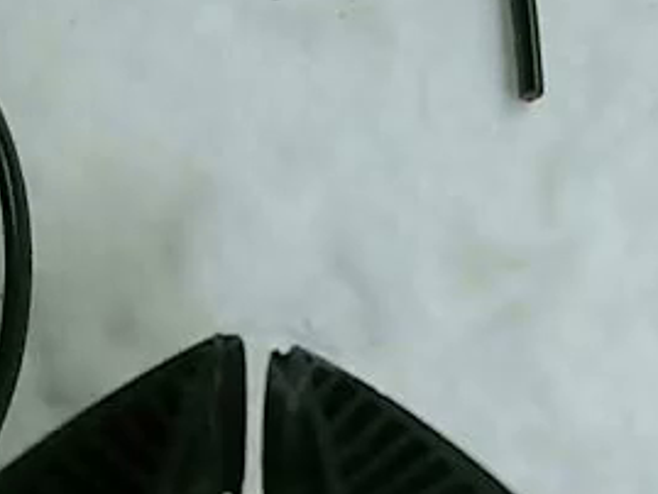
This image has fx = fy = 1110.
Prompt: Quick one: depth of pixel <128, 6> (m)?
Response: 0.178 m.

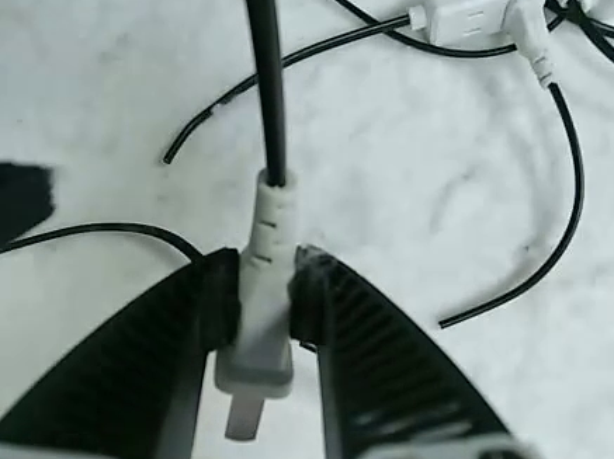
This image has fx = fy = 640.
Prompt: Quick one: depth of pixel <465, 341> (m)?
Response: 0.250 m.

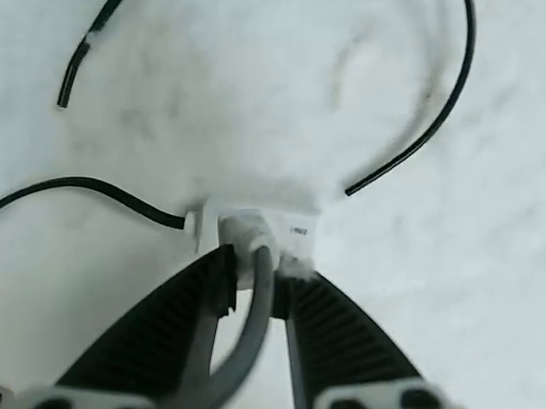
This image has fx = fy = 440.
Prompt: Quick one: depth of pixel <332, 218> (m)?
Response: 0.187 m.

